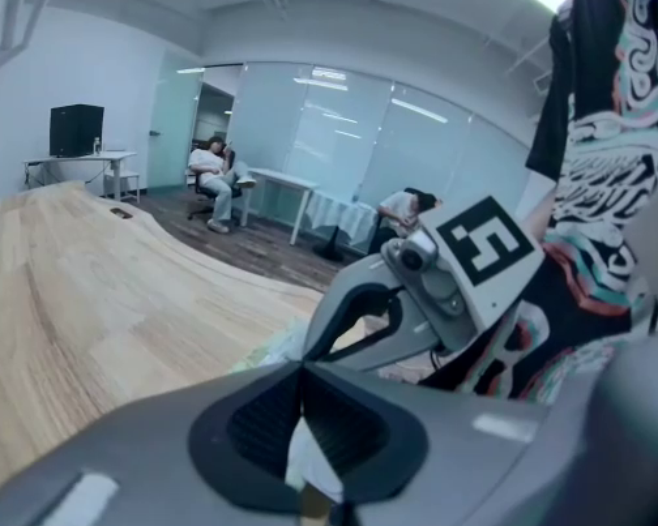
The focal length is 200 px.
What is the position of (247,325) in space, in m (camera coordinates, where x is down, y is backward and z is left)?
(0.089, -0.251, 0.113)

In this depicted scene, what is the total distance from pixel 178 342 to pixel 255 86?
372.9cm

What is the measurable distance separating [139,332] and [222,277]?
17.0 centimetres

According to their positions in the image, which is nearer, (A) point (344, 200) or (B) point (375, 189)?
(A) point (344, 200)

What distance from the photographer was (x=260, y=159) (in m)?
2.751

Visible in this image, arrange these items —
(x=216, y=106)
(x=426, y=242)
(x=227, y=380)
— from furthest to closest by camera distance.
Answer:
(x=216, y=106) → (x=426, y=242) → (x=227, y=380)

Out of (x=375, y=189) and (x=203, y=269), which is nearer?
(x=203, y=269)

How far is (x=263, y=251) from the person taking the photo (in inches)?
82.24

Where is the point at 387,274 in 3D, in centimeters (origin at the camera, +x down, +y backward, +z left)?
(1.0, -16.3, -4.8)

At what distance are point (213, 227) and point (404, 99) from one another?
2.995 m

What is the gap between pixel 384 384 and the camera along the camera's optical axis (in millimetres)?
79

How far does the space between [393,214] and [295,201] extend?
58.73 inches

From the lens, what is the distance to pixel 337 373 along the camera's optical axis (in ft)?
0.307

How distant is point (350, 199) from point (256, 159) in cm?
165.3

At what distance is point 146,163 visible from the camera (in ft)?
7.025

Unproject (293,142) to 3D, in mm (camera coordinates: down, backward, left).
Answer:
(-1778, -2599, 482)

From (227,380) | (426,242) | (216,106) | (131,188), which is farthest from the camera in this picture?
(216,106)

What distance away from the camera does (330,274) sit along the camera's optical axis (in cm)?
216.9

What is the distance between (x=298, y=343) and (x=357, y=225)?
201.2 centimetres

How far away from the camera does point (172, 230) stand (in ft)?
5.817

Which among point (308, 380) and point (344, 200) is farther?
point (344, 200)

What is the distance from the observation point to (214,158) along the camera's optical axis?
2.067 m

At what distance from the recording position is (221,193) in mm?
1932
